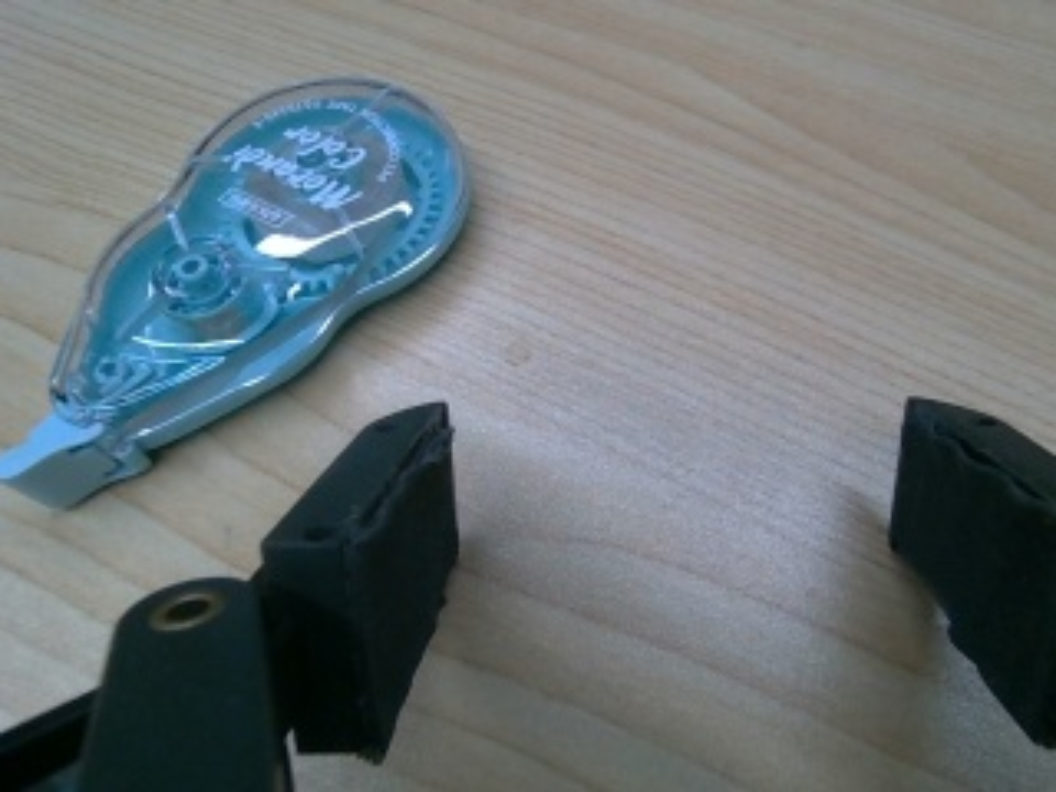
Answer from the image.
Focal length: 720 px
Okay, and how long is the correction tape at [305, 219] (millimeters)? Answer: around 81 mm
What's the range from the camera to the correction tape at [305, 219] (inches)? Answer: around 4.9 in
